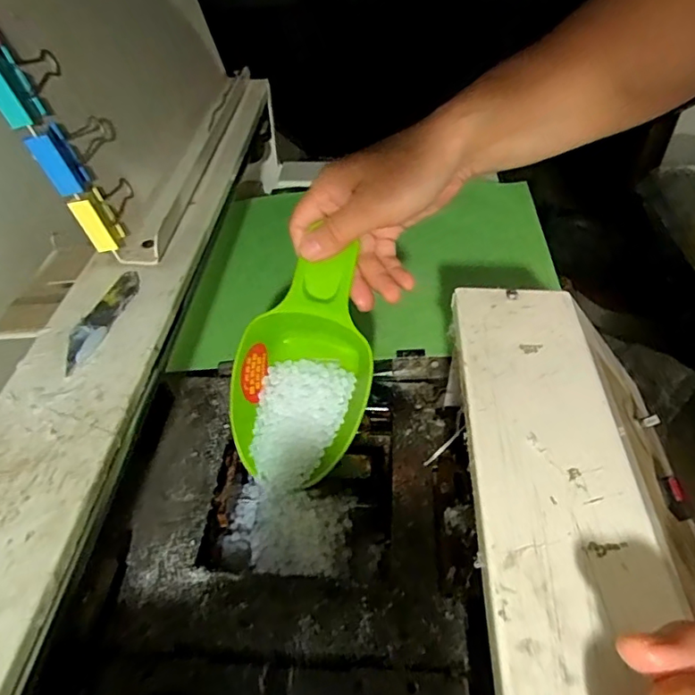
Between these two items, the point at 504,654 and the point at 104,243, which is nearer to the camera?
the point at 504,654

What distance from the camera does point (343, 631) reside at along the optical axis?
31.5 cm

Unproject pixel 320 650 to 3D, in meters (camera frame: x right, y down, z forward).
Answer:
(-0.015, 0.171, 0.308)

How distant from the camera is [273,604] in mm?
324

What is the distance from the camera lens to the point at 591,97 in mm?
330

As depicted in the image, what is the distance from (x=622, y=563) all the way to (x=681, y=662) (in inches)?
2.50

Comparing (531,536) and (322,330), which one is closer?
(531,536)

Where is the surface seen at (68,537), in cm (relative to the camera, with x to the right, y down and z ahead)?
(-13.2, 9.0, 25.8)

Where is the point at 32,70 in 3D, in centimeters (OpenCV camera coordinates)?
(-19.9, -17.5, 34.4)

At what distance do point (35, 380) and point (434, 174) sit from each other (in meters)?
0.267

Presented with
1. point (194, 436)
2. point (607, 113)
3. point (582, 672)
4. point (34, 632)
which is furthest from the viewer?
point (194, 436)

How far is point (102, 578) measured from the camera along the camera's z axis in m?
0.321

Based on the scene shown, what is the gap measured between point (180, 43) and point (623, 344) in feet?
3.727

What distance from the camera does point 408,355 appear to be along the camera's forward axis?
1.491 ft

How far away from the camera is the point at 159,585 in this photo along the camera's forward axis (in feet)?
1.112

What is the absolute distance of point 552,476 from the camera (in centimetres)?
26.4

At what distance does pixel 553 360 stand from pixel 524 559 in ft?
0.413

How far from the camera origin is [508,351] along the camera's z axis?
1.065ft

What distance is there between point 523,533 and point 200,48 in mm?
667

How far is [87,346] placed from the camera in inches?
13.39

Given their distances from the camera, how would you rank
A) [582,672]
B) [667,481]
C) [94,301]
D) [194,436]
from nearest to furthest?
1. [582,672]
2. [667,481]
3. [94,301]
4. [194,436]

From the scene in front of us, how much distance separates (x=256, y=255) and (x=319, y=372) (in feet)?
0.769

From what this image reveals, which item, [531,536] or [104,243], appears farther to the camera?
[104,243]
